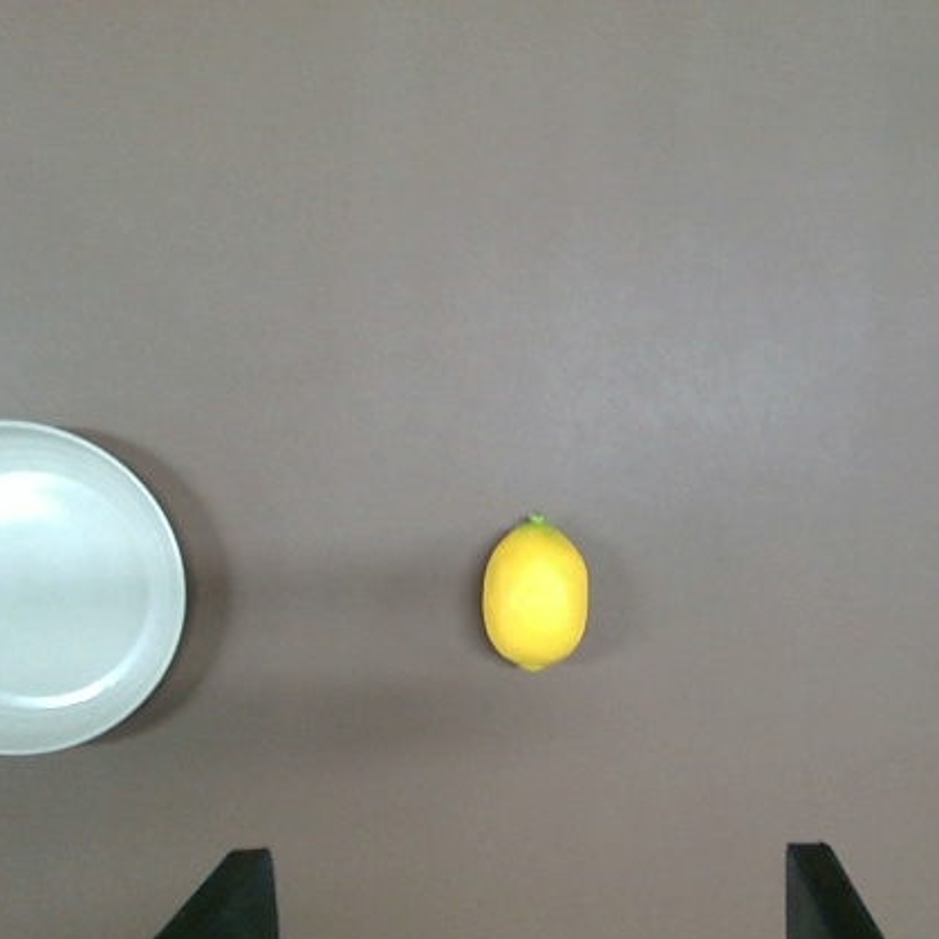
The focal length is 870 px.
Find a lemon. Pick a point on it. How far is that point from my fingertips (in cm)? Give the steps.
Where the fingertips would meet: at (532, 857), depth: about 16.4 cm
Lemon: at (536, 597), depth: about 49.5 cm
Ahead = object depth - fingertip depth = 49.5 - 16.4 = 33.1 cm
Right of the fingertips: about -2.0 cm
Down from the fingertips: about -2.8 cm
Total distance = sqrt(ahead^2 + right^2 + down^2) = sqrt(33.1^2 + (-2.0)^2 + (-2.8)^2) = 33.3 cm
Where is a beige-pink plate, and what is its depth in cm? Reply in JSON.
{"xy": [21, 586], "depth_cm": 52.0}
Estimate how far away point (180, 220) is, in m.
0.514
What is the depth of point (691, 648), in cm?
56.5
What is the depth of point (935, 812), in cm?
59.0
